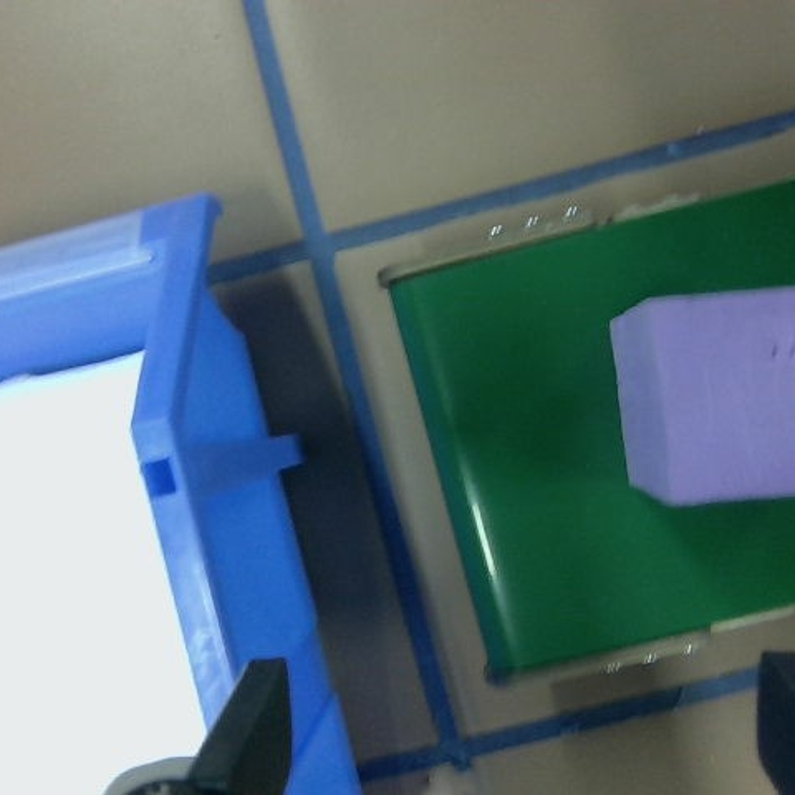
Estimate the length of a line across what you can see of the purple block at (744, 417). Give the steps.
Real span ≈ 6.5 cm
Endpoints: (736, 291), (750, 500)
Apparent span = √((750 − 736)² + (500 − 291)²) = 209 px
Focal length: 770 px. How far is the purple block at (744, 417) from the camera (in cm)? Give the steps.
Depth = focal length × real span / apparent span = 770 × 6.5 / 209 = 23.9 cm
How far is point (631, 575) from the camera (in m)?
0.27
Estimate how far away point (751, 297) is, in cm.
23.8
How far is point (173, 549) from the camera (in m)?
0.21
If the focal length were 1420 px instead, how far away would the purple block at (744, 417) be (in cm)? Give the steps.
Depth = focal length × real span / apparent span = 1420 × 6.5 / 209 = 44.2 cm
